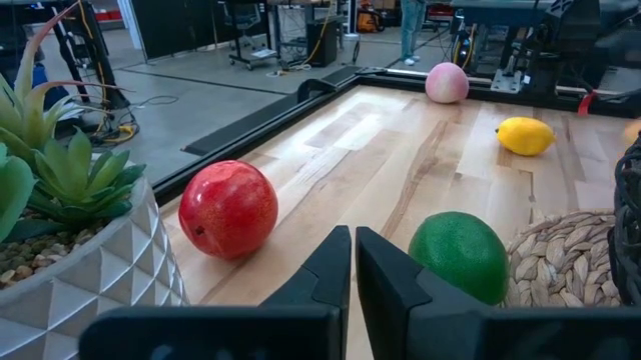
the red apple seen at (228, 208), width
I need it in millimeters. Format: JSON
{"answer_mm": 77}
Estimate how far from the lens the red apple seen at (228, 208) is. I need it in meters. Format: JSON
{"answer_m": 0.250}
